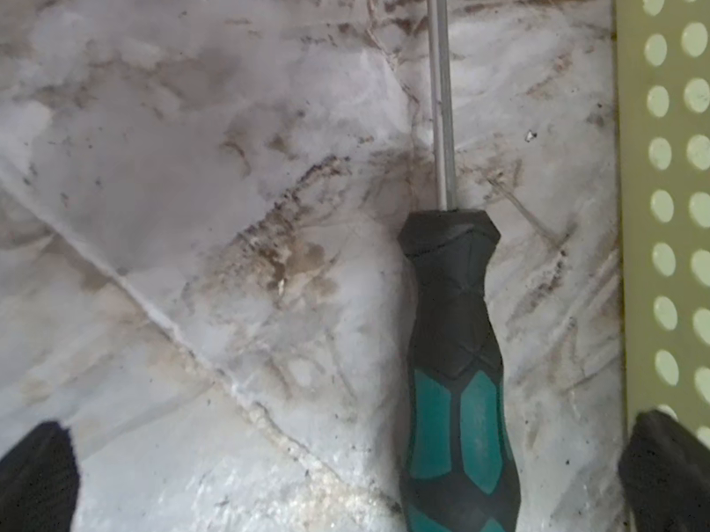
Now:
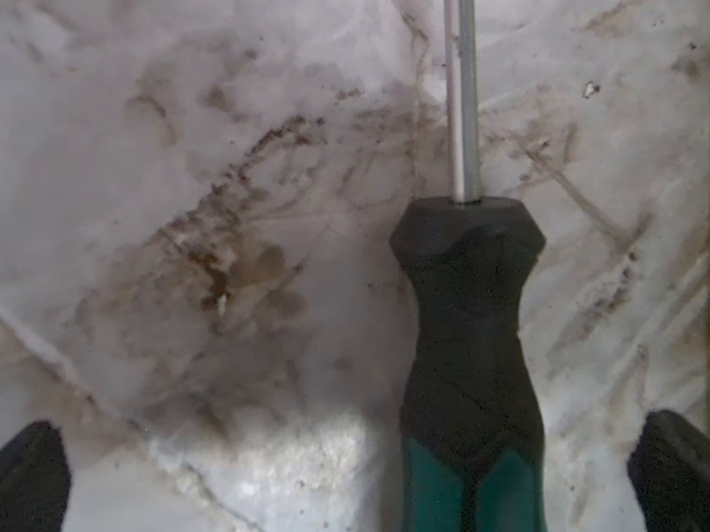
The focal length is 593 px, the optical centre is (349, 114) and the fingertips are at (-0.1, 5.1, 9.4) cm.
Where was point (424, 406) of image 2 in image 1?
[422, 347]
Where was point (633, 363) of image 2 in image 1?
[567, 330]
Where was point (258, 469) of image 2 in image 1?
[306, 405]
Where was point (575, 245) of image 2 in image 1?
[523, 245]
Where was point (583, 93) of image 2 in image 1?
[525, 138]
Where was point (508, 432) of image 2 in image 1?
[480, 362]
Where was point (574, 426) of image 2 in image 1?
[527, 375]
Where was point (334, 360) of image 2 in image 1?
[358, 327]
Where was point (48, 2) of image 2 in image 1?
[167, 79]
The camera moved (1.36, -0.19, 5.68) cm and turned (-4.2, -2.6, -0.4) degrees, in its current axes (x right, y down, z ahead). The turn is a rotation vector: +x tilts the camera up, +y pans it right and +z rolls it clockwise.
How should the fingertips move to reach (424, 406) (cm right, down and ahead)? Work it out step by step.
Match in image 1: (422, 347)
Lens distortion: small
Corrected for the turn = (422, 347) rotated by (4.2, 2.6, 0.4) degrees = (446, 300)
Shift in y = 300 - 406 = -106 px
Pixels from centre = 300 - 114 = 186 px
Depth = (focal length * move down - pixels from centre * move ahead) / shift = (593 * (-0.19) - 186 * 5.68) / (-106) = (-112.67 - 1056.48) / (-106) = -1169.15 / (-106) = 11.0 cm
Right of the camera ~ 1.4 cm
Down from the camera ~ 5.0 cm
From the fingertips = (right, down, depth) - fingertips = (1.4, 5.0, 11.0) - (-0.1, 5.1, 9.4) = (1.5, -0.1, 1.6) cm
If I closed now, would that point be between the fingertips? maybe
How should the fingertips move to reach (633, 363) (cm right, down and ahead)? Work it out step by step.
Match in image 1: (567, 330)
Lens distortion: small
Corrected for the turn = (567, 330) rotated by (4.2, 2.6, 0.4) degrees = (591, 287)
Shift in y = 287 - 363 = -76 px
Pixels from centre = 287 - 114 = 173 px
Depth = (focal length * move down - pixels from centre * move ahead) / shift = (593 * (-0.19) - 173 * 5.68) / (-76) = (-112.67 - 982.64) / (-76) = -1095.31 / (-76) = 14.4 cm
Right of the camera ~ 7.0 cm
Down from the camera ~ 5.7 cm
From the fingertips = (right, down, depth) - fingertips = (7.0, 5.7, 14.4) - (-0.1, 5.1, 9.4) = (7.1, 0.6, 5.0) cm
If I closed now, would that point be between the fingertips? no
